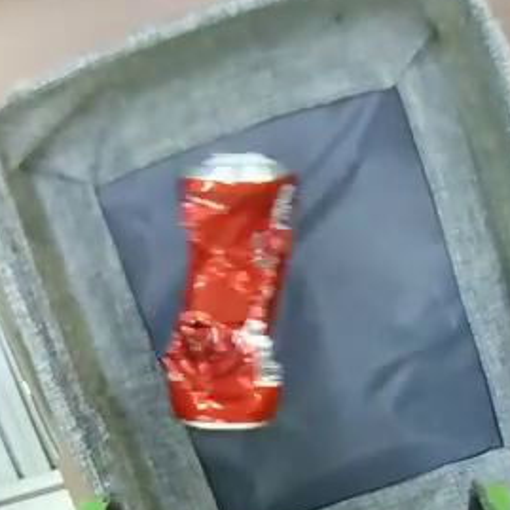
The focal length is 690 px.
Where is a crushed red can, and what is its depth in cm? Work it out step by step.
Position in the image: (236, 198)
Opposite edges: (218, 427), (238, 154)
Span in pixels = √((238 - 218)² + (427 - 154)²) = 274 px
Physical span ≈ 12.3 cm
Depth = focal length · physical span / span in pixels = 690 · 12.3 / 274 = 31.0 cm
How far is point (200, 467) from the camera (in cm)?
35.7
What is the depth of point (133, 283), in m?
0.339
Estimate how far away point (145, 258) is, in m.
0.337
